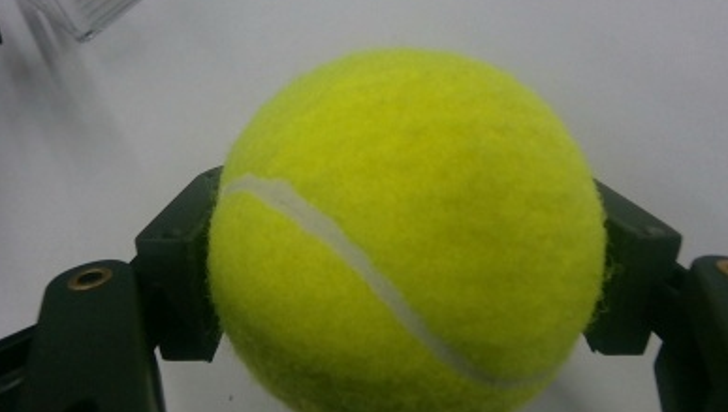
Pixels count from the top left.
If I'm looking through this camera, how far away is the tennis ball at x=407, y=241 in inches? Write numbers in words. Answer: two inches
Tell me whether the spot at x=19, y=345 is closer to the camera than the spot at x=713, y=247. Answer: yes
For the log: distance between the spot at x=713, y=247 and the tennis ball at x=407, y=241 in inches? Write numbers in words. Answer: five inches
